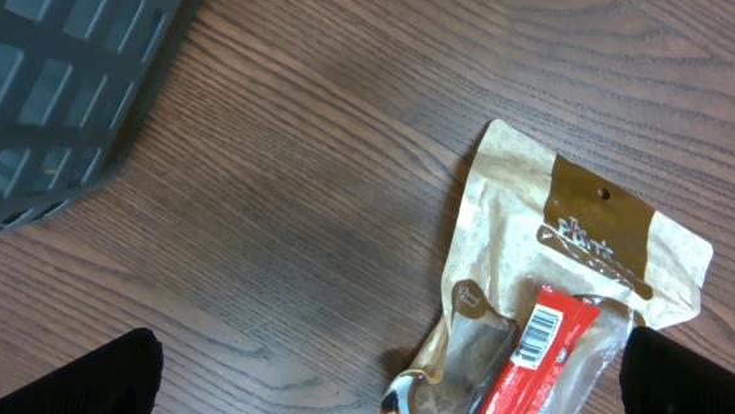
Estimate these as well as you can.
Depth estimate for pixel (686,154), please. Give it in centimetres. 23.6cm
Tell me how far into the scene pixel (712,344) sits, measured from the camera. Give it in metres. 0.245m
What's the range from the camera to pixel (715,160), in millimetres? 235mm
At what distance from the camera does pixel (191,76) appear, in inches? 9.7in
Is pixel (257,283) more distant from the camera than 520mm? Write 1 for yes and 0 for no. 0
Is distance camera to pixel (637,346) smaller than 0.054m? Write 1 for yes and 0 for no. 0
